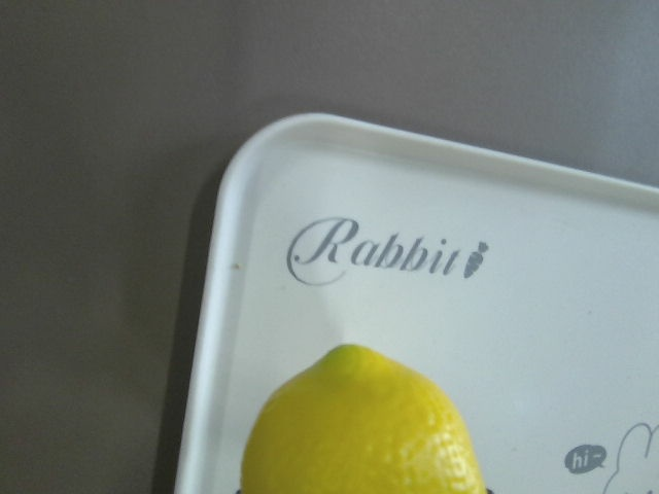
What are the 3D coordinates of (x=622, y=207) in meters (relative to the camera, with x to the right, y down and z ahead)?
(0.140, -0.020, 0.228)

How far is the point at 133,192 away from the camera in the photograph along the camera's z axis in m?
0.159

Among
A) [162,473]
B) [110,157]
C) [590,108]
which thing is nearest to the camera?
[110,157]

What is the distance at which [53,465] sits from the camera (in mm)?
164

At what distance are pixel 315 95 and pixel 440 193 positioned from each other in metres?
0.064

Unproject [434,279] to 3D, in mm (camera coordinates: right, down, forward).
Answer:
(43, 12, 200)

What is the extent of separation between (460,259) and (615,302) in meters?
0.094

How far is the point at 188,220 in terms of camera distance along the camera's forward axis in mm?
166

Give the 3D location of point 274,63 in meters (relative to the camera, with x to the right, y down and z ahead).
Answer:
(-0.019, -0.066, 0.168)

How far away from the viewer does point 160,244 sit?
0.540 feet

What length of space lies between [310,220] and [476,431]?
0.415 ft

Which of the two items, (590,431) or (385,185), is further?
(590,431)

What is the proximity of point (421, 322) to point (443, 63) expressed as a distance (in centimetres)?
10.5

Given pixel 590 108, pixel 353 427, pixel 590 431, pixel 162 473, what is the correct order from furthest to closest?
pixel 590 431 → pixel 590 108 → pixel 162 473 → pixel 353 427

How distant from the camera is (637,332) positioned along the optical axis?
0.803ft

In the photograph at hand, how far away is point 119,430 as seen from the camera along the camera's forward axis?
169 millimetres

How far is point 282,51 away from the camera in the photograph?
0.168m

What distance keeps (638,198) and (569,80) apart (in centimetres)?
6.7

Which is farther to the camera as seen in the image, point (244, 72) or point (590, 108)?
point (590, 108)

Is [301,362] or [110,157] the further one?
[301,362]

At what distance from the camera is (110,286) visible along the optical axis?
0.529ft

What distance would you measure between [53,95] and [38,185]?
0.093 ft

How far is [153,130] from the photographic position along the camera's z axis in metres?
0.159
